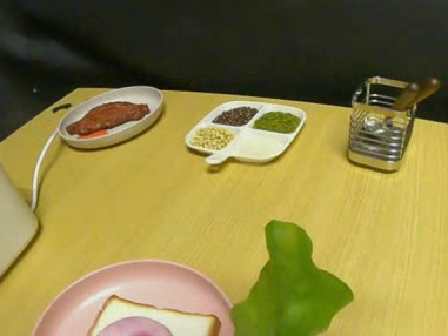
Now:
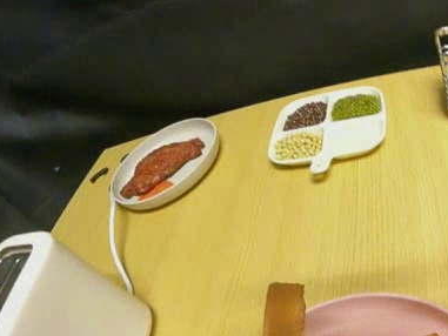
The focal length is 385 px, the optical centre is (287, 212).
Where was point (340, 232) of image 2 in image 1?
[197, 216]
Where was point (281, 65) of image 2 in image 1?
[244, 65]
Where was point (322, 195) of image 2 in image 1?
[207, 183]
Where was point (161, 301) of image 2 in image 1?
[50, 221]
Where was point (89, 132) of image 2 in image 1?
[72, 69]
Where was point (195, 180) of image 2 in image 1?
[125, 137]
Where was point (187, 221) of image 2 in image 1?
[100, 171]
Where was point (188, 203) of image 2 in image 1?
[110, 154]
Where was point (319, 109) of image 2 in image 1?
[248, 114]
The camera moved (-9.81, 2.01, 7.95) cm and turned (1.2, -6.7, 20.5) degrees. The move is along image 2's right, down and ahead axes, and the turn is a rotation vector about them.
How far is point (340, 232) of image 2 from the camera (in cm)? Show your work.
Same point in image 1: (197, 216)
Lens distortion: small
Corrected for the turn = (197, 216) rotated by (-1.2, 6.7, -20.5) degrees = (251, 247)
Shift in x = 251 - 340 = -89 px
Pixels from centre = 251 - 287 = -36 px
Depth = (focal length * move right - pixels from centre * move ahead) / shift = (385 * (-9.81) - (-36) * 7.95) / (-89) = (-3776.85 - (-286.2)) / (-89) = -3490.65 / (-89) = 39.2 cm
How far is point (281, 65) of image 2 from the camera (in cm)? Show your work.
Same point in image 1: (244, 65)
Lens distortion: too large to triangulate
Estimated depth ~ 62.9 cm
